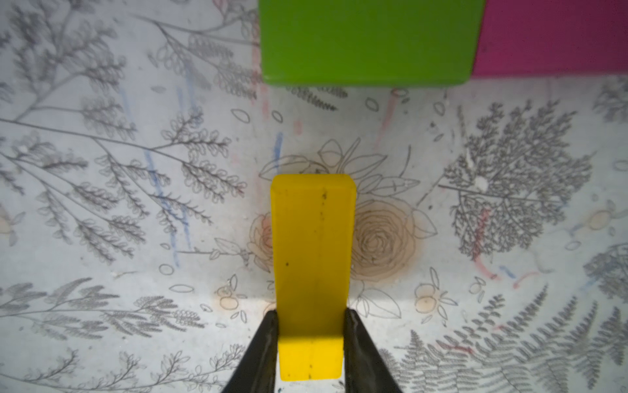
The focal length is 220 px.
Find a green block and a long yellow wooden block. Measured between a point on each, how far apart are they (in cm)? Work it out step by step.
Green block: pixel (341, 43), depth: about 6.1 cm
Long yellow wooden block: pixel (312, 201), depth: about 7.6 cm
Difference across the image: about 4.2 cm
Depth difference = 7.6 - 6.1 = 1.5 cm
Distance = sqrt(difference across the image^2 + depth difference^2) = sqrt(4.2^2 + 1.5^2) = 4.5 cm
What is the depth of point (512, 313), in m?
0.113
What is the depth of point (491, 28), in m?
0.061
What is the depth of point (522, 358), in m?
0.123
